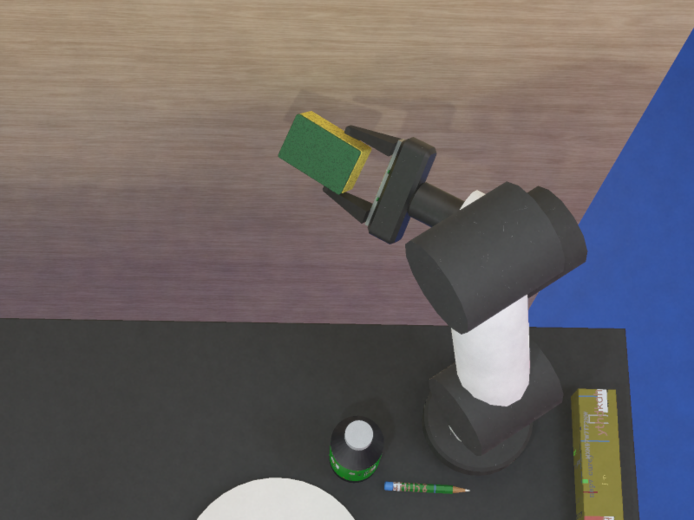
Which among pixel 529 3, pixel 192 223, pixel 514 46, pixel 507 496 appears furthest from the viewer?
pixel 192 223

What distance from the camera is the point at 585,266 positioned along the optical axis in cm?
239.6

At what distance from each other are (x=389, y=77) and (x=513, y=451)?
0.456 m

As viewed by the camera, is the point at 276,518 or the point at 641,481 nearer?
the point at 276,518

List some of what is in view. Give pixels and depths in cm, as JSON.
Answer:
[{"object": "bottle", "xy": [356, 449], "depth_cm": 127.7}, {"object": "sponge", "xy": [324, 152], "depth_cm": 131.7}]

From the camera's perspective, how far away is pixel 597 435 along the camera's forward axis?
1.381 metres

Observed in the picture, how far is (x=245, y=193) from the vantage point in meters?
1.691

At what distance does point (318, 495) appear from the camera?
137.5cm

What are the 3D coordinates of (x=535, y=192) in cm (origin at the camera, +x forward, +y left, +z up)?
(126.0, -20.0, 7.1)

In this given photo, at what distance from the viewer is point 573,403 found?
1.421 meters

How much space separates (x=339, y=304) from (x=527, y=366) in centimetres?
100.0

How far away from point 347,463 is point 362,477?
0.068 metres

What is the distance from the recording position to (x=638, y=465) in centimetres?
226.2

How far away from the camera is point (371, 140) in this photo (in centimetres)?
129.8

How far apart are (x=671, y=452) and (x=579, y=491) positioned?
3.165 feet

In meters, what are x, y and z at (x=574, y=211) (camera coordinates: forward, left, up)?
(1.746, -0.334, 0.071)

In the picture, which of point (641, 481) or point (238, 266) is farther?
point (641, 481)

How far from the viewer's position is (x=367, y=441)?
1272 mm
